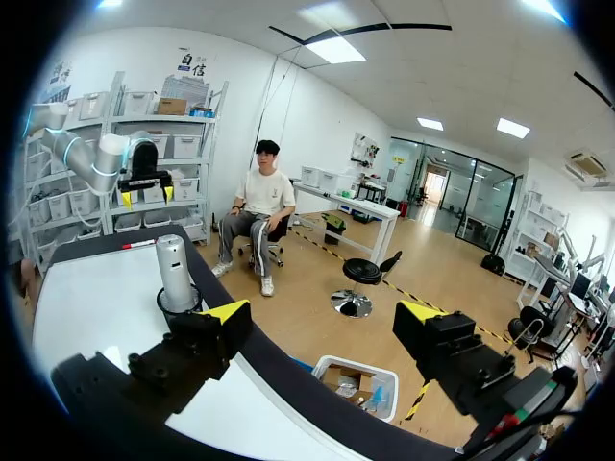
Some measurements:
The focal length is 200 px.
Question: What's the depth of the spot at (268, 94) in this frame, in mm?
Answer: 2423 millimeters

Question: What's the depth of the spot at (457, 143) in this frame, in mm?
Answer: 4605 millimeters

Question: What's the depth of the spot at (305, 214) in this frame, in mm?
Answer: 4081 millimeters

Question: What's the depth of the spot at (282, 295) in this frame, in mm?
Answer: 1661 millimeters

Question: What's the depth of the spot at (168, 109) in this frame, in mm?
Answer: 1199 millimeters

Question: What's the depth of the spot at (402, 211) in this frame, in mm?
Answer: 5539 millimeters

